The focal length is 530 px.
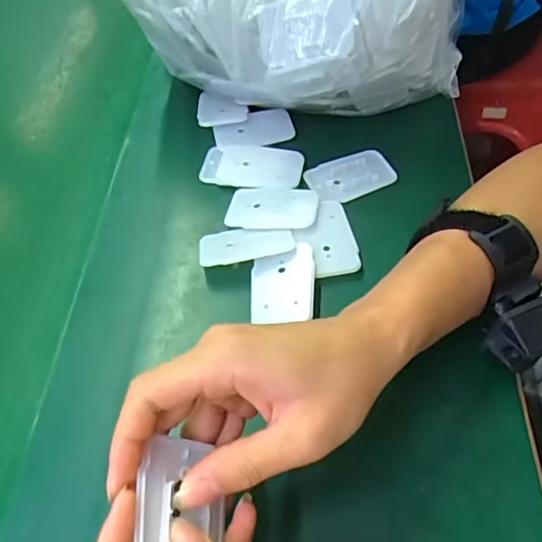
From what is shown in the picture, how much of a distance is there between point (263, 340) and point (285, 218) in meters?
0.178

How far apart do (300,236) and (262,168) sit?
84 mm

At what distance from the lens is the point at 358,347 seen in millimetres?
245

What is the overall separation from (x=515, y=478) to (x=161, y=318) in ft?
0.782

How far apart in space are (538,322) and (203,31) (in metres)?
0.307

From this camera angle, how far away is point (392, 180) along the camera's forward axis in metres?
0.429

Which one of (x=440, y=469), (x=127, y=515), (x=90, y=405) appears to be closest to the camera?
(x=127, y=515)

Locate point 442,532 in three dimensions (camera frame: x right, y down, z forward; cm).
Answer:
(9.1, 13.9, 27.9)

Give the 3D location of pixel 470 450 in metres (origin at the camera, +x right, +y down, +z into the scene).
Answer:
(0.114, 0.103, 0.301)

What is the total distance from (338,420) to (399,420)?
0.339ft

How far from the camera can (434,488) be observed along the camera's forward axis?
0.293 metres

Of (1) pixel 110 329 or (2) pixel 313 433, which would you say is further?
(1) pixel 110 329

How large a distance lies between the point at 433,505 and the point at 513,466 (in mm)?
49

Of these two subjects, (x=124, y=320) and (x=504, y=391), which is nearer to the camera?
(x=504, y=391)

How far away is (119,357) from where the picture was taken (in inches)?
14.04

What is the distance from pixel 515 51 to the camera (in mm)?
885

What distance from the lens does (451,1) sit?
40.3cm

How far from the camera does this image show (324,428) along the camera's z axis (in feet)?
0.743

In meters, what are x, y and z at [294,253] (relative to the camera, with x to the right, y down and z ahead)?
(0.017, -0.012, 0.376)

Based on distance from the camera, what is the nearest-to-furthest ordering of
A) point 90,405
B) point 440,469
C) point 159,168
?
1. point 440,469
2. point 90,405
3. point 159,168

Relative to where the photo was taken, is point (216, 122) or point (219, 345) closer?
point (219, 345)

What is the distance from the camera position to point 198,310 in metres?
0.369

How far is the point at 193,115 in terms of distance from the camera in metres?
0.479
